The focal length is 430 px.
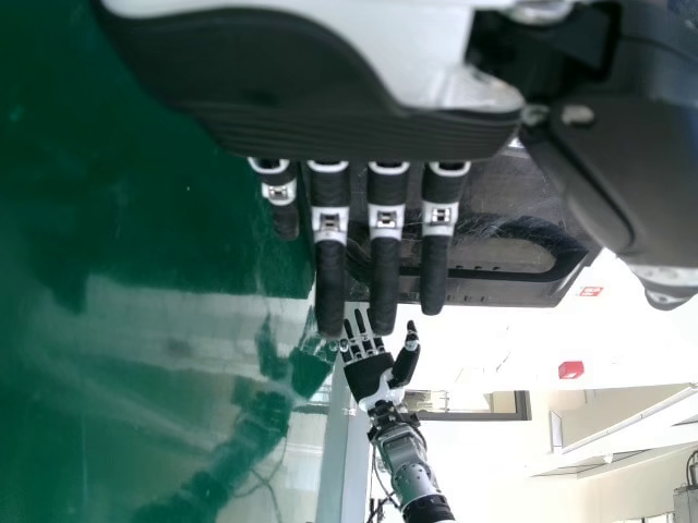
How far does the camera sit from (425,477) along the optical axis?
1.505ft

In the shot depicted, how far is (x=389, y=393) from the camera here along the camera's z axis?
1.808 ft

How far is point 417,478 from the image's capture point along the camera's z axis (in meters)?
0.456

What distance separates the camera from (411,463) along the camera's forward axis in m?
0.474
